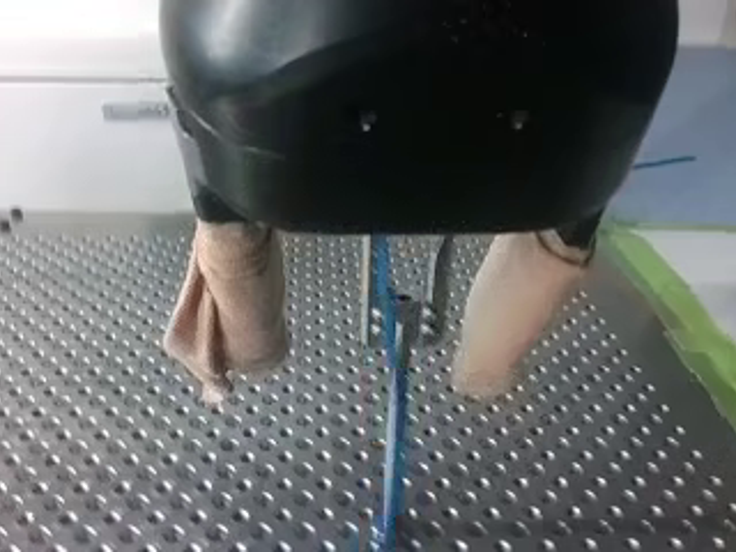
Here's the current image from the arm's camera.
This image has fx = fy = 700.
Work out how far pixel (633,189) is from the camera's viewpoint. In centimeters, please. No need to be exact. About 77 centimeters from the camera.
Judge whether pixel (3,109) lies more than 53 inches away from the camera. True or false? False
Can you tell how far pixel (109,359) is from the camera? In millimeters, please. About 437 millimeters from the camera.
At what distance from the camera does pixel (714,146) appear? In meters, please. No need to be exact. Depth: 0.85 meters.
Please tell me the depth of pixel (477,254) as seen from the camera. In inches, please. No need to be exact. Estimated at 24 inches.
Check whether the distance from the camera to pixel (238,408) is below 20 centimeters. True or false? False
